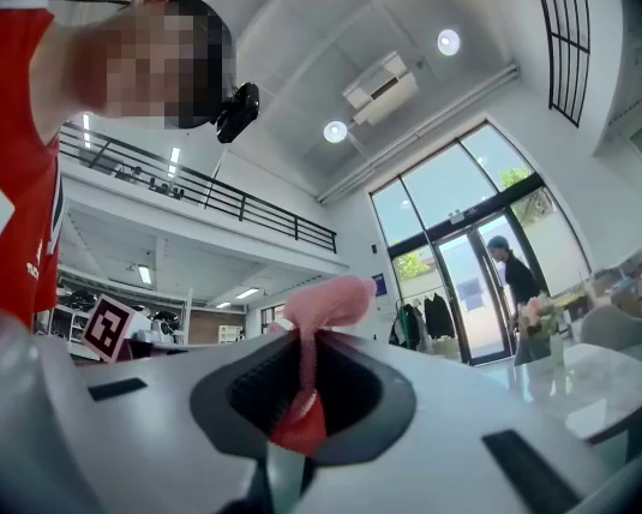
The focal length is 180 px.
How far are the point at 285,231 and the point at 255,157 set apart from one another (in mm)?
1999

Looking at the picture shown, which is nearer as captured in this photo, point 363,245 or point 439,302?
point 439,302

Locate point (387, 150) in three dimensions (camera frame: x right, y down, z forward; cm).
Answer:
(151.0, -235.2, 352.5)

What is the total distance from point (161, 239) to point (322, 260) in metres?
2.964

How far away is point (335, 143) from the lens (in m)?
4.361

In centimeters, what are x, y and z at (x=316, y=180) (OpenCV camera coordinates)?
(-12.7, -220.2, 492.2)

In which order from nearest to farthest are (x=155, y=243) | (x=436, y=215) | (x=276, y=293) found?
(x=155, y=243)
(x=436, y=215)
(x=276, y=293)

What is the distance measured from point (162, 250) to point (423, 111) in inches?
243.31

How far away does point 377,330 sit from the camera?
11.123 ft

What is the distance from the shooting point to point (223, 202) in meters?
2.790

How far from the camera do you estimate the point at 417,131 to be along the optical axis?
10.182ft

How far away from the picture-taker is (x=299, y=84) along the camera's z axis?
2.897 metres

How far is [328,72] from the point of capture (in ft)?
8.913

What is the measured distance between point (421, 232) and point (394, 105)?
2.742 metres

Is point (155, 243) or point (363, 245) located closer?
point (155, 243)

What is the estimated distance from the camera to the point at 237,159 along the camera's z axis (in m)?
3.534

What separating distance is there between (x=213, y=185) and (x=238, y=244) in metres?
1.403

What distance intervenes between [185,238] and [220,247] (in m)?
0.518

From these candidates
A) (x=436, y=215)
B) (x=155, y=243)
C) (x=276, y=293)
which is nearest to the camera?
(x=155, y=243)

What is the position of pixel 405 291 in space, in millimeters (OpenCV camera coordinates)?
(1682, 702, 3457)

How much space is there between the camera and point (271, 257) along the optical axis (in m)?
2.973

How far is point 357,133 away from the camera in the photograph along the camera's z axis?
402.8cm

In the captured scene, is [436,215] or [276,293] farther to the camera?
[276,293]
